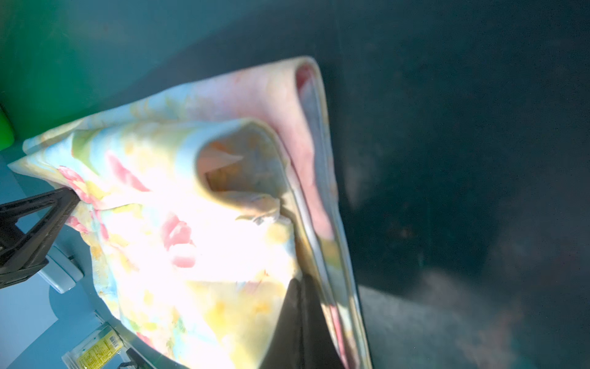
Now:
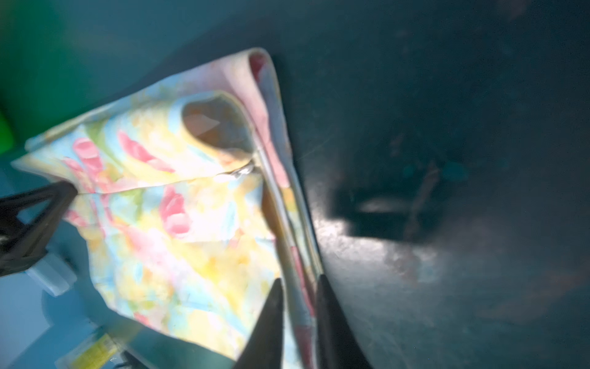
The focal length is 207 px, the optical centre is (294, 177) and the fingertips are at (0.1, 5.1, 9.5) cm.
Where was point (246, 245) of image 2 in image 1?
[269, 290]
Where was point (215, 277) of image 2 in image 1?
[222, 328]
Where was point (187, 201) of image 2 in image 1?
[194, 233]
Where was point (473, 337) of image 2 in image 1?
out of view
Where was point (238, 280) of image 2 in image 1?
[254, 332]
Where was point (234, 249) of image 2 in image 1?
[251, 293]
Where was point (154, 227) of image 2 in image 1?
[155, 252]
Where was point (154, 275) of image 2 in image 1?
[157, 298]
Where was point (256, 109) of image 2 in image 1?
[297, 142]
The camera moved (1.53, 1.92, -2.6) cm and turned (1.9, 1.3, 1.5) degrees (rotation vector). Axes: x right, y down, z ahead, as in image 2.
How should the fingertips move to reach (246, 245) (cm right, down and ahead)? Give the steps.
Match in image 1: (269, 290)
Lens distortion: small
Corrected for the turn = (269, 290) rotated by (-1.9, -1.3, -1.5) degrees = (267, 300)
Parallax in y = 300 - 245 = 55 px
Pixels from centre = 300 - 177 = 123 px
Depth = (focal length × move down - pixels from centre × move ahead) / parallax = (207 × 1.92 - 123 × (-2.6)) / 55 = (397.44 - (-319.8)) / 55 = 717.24 / 55 = 13.0 cm
Right of the camera ≈ -3.0 cm
Down from the camera ≈ 4.0 cm
From the fingertips = (right, down, depth) - fingertips = (-3.0, 4.0, 13.0) - (0.1, 5.1, 9.5) = (-3.1, -1.1, 3.5) cm
If I closed now, would that point be between the fingertips? no
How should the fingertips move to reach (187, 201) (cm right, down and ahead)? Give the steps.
Match in image 1: (194, 233)
Lens distortion: small
Corrected for the turn = (194, 233) rotated by (-1.9, -1.3, -1.5) degrees = (189, 244)
Parallax in y = 244 - 201 = 43 px
Pixels from centre = 244 - 177 = 67 px
Depth = (focal length × move down - pixels from centre × move ahead) / parallax = (207 × 1.92 - 67 × (-2.6)) / 43 = (397.44 - (-174.2)) / 43 = 571.64 / 43 = 13.3 cm
Right of the camera = (x - centre x) × depth / focal length = (187 - 294) × 13.3 / 207 = -6.9 cm
Down from the camera = (y - centre y) × depth / focal length = (201 - 177) × 13.3 / 207 = 1.5 cm
From the fingertips = (right, down, depth) - fingertips = (-6.9, 1.5, 13.3) - (0.1, 5.1, 9.5) = (-7.0, -3.6, 3.8) cm
If I closed now, would that point be between the fingertips? no
